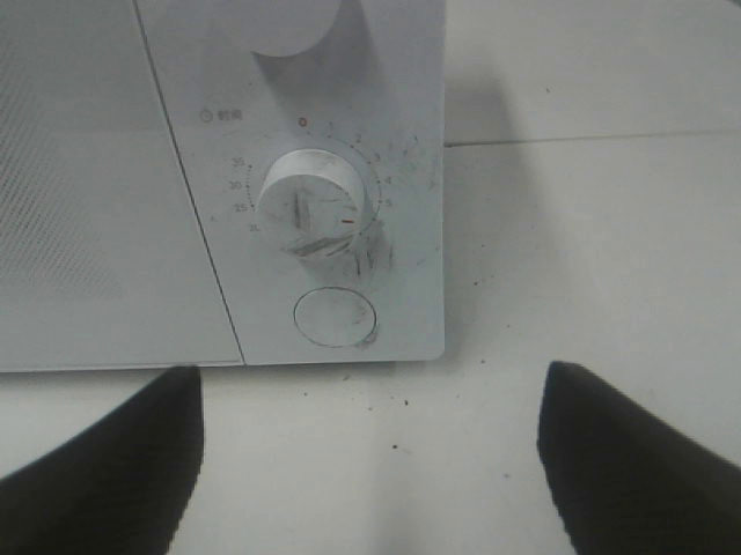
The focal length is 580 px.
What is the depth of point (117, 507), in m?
0.082
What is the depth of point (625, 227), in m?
0.363
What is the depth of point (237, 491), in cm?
23.7
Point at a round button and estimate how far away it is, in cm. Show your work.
Position in the image: (336, 317)
Edge pixels: (294, 316), (375, 316)
Apparent span = 375 - 294 = 81 px
Actual span ≈ 3.5 cm
Depth = focal length · actual span / apparent span = 580 · 3.5 / 81 = 25.1 cm
